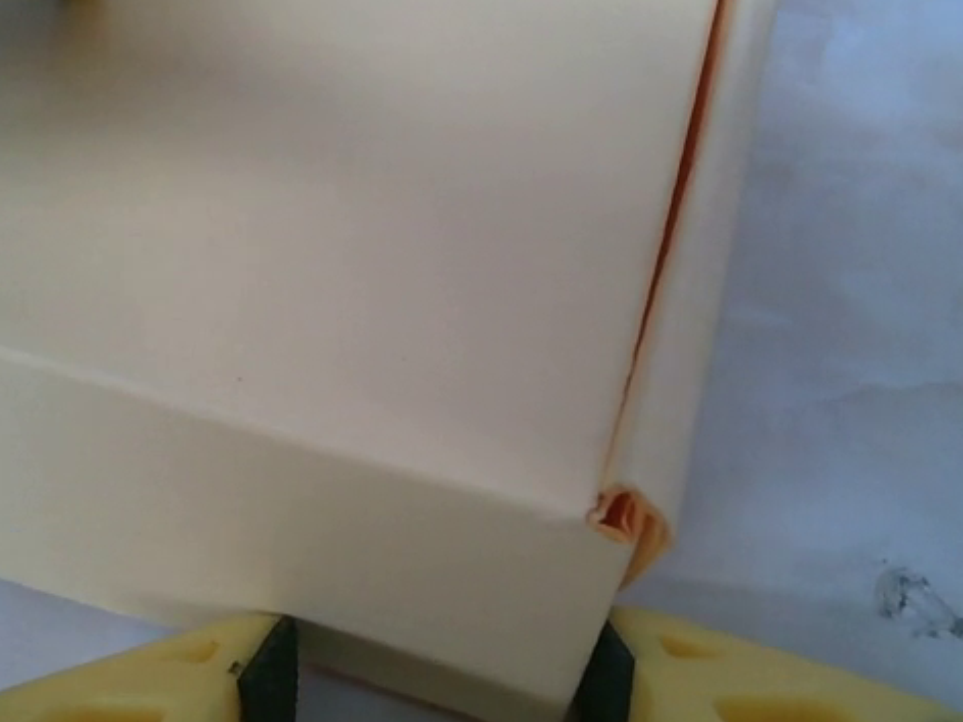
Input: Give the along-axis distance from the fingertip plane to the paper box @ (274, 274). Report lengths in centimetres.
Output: 0.6 cm
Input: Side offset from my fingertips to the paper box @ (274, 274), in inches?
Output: left by 0.6 in
